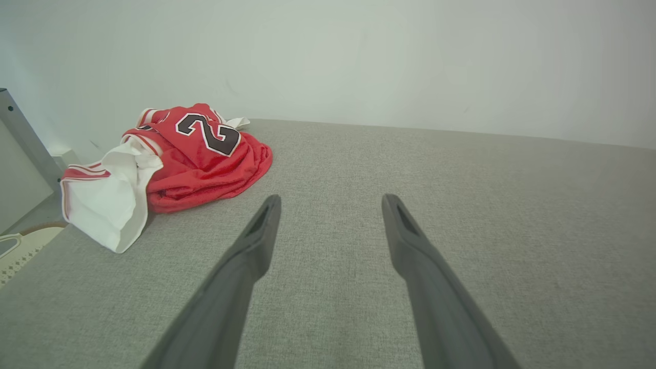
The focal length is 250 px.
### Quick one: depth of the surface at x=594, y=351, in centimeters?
The surface at x=594, y=351 sits about 17.2 cm away.

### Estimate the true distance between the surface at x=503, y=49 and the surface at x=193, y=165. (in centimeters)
roughly 65.2 cm

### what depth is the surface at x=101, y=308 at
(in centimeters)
Close to 19.5 cm.

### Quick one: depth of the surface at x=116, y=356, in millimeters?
Somewhere near 171 mm.

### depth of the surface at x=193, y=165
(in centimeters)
It's 30.6 cm away.

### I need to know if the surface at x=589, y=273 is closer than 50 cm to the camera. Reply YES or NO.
YES

